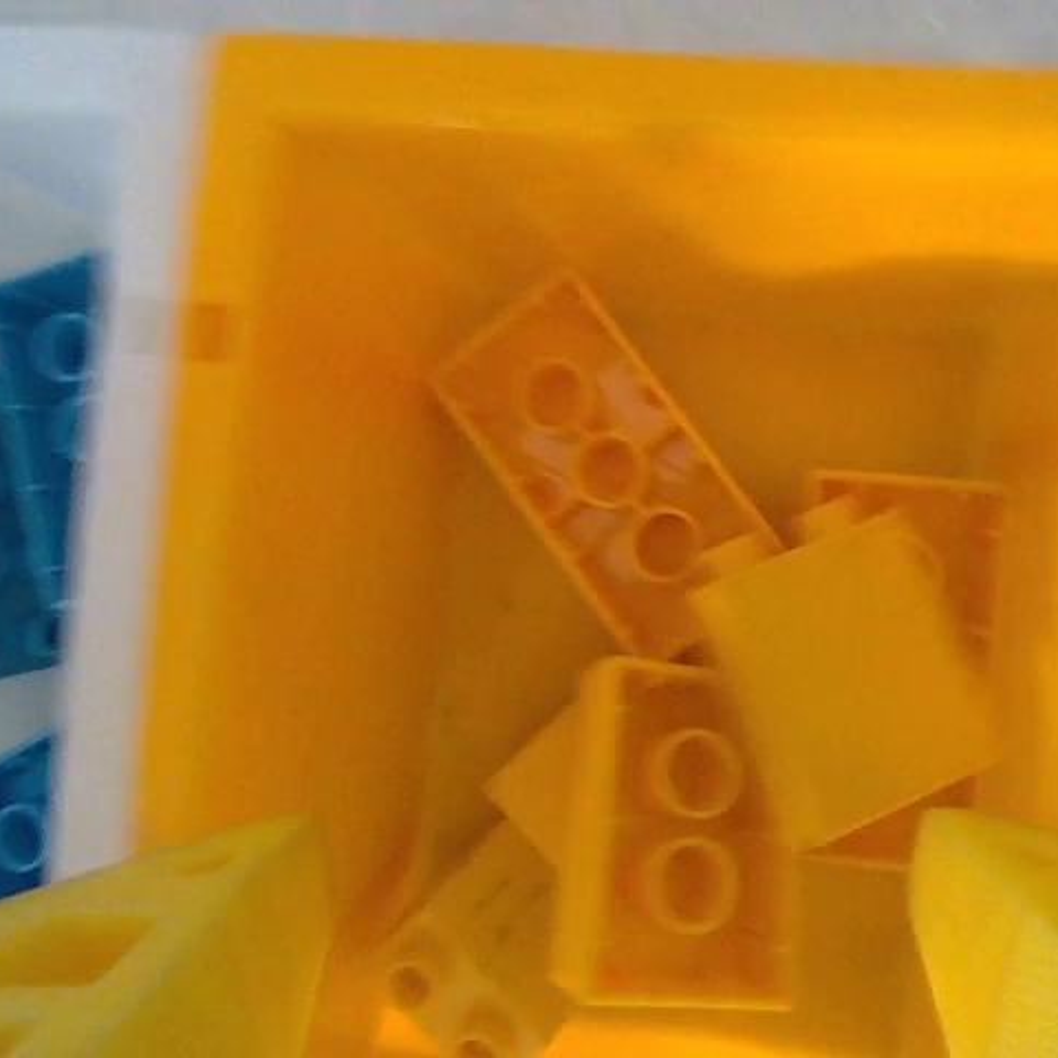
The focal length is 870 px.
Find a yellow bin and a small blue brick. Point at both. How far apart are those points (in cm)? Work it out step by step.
Yellow bin: at (1028, 285), depth: about 12.8 cm
Small blue brick: at (38, 314), depth: about 16.5 cm
Offset in the image plane: about 17.2 cm
Depth offset = 16.5 - 12.8 = 3.7 cm
Straight-line distance = sqrt(offset in the image plane^2 + depth offset^2) = sqrt(17.2^2 + 3.7^2) = 17.6 cm
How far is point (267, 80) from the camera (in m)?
0.098
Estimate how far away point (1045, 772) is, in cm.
12.0
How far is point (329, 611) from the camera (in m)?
0.126
